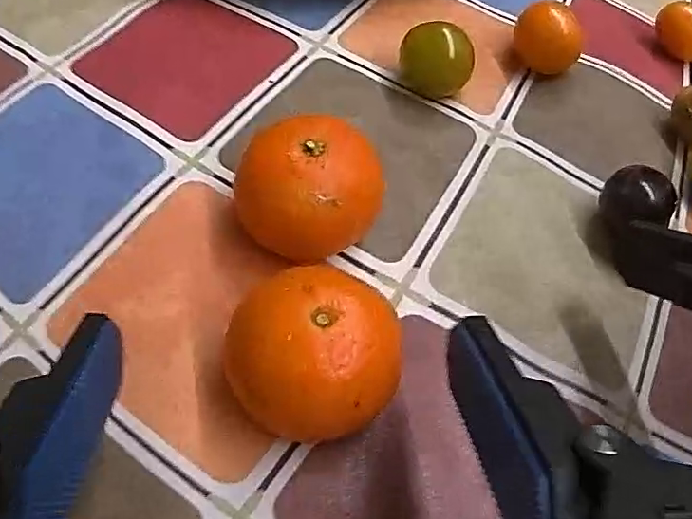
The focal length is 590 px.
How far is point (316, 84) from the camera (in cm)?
21.2
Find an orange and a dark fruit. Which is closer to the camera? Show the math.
Orange: at (314, 340), depth ≈ 11.4 cm
Dark fruit: at (635, 194), depth ≈ 15.8 cm
Depths: 11.4 < 15.8
Answer: orange
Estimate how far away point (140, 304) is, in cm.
15.2
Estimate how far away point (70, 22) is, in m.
0.234
